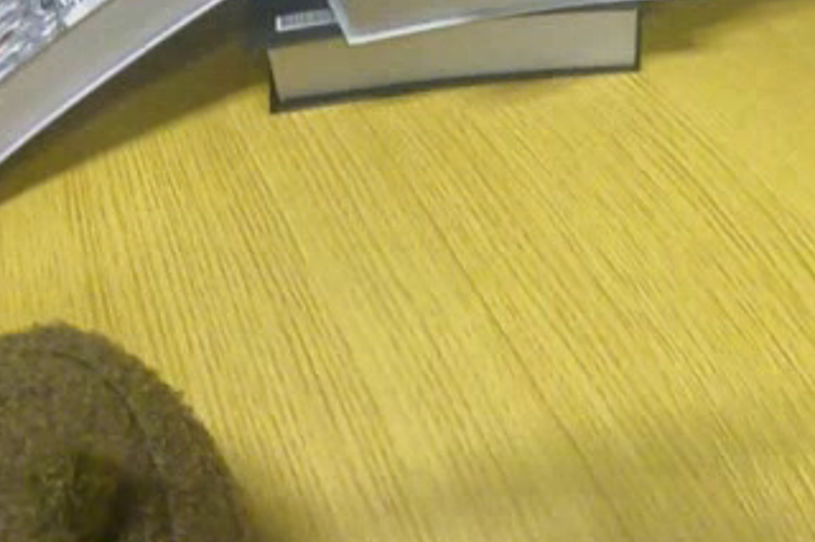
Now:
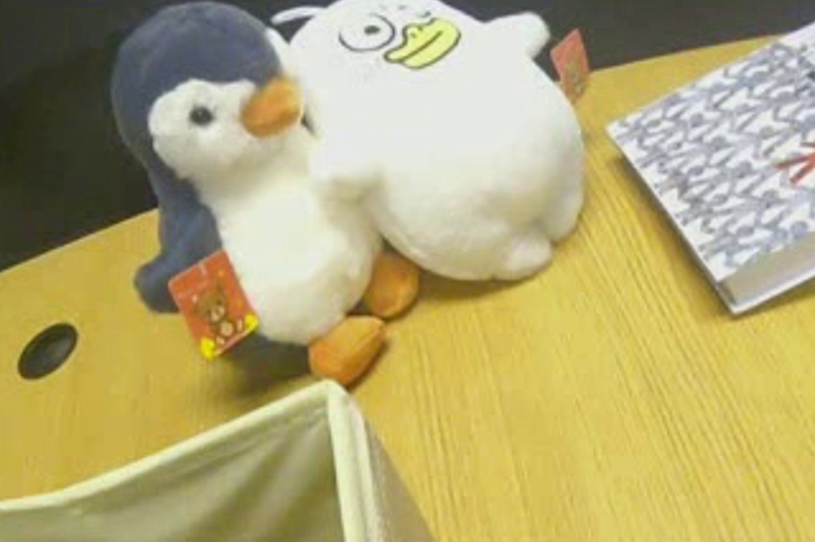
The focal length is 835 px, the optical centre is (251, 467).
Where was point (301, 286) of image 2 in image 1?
out of view
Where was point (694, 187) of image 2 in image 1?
out of view
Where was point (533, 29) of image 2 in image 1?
out of view
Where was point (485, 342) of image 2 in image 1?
out of view
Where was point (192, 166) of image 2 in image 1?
out of view
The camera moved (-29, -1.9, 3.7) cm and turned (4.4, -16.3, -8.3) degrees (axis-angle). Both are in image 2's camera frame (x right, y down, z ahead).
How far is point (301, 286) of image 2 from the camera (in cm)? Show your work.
In image 1: out of view, so can't triangulate
Estimated depth ≈ 42.4 cm
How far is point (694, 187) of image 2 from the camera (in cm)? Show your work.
In image 1: out of view, so can't triangulate
Estimated depth ≈ 38.7 cm
